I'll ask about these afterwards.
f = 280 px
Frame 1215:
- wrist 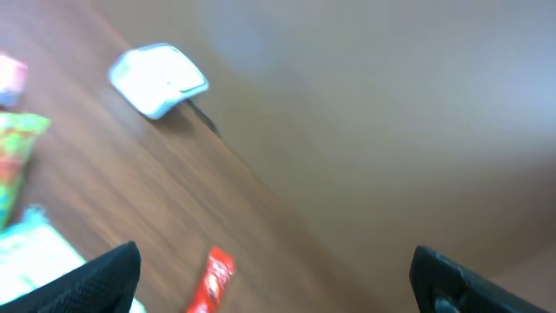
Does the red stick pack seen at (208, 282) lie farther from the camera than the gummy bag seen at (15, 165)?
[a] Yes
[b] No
[a]

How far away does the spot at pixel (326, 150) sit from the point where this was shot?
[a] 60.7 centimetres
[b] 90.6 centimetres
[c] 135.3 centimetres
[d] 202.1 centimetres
[a]

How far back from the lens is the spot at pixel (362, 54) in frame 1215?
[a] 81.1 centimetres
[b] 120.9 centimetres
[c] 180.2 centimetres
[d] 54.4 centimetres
[d]

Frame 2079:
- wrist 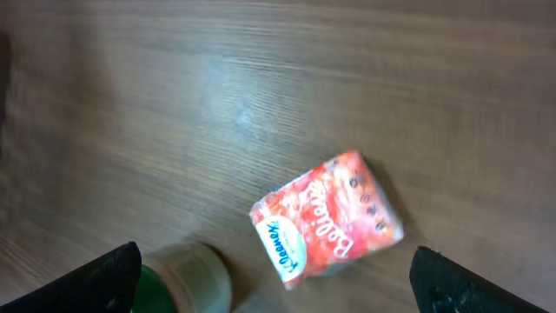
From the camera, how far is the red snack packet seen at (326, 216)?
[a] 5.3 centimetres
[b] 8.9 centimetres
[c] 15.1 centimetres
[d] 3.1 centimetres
[c]

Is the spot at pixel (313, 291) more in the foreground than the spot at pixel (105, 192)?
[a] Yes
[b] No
[a]

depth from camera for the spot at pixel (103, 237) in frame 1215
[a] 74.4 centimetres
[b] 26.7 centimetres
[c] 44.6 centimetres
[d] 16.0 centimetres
[b]

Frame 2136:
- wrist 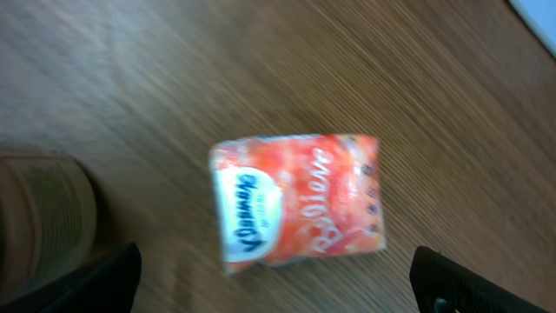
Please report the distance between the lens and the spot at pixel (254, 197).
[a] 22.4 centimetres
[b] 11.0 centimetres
[b]

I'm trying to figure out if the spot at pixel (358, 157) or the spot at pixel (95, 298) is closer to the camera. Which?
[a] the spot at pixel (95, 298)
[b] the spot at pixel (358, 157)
[a]

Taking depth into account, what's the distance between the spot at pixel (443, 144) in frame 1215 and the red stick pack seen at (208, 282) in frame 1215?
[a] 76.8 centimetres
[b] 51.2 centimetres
[b]

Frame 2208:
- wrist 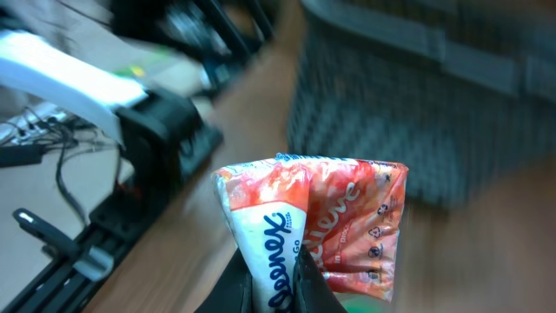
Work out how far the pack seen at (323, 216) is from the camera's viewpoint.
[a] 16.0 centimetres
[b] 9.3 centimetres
[b]

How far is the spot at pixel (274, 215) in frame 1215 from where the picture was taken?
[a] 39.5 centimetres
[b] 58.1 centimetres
[b]

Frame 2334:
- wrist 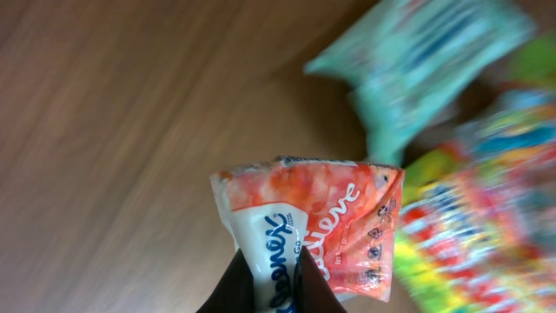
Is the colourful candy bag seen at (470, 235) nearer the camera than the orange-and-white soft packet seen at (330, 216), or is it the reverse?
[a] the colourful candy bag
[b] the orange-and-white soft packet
[b]

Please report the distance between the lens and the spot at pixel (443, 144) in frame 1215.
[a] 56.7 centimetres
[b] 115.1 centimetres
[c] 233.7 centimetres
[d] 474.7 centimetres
[a]

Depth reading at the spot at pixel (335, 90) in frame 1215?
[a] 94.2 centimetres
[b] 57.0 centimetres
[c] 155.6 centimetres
[b]

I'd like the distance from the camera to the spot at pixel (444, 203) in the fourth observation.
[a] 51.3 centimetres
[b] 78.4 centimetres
[a]

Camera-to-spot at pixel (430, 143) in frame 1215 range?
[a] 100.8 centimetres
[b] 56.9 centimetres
[b]

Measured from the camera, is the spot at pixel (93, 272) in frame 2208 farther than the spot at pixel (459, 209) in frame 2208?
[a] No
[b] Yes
[a]

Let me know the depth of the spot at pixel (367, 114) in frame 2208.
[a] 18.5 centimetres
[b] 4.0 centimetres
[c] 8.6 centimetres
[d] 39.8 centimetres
[d]

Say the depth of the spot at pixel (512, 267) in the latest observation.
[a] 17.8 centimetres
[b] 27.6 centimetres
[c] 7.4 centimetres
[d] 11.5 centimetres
[a]

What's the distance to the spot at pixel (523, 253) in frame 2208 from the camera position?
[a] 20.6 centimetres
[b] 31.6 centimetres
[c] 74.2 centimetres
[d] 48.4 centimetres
[d]

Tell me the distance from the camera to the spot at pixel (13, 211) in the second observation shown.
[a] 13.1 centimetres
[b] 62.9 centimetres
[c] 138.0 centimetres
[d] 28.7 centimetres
[d]

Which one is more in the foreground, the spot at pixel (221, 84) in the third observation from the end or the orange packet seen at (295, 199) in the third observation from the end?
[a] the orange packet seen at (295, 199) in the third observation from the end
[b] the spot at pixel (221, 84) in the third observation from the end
[a]

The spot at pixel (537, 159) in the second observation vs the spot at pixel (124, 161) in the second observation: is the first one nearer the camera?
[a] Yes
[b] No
[a]

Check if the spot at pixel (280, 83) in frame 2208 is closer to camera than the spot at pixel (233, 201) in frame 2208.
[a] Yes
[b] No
[b]

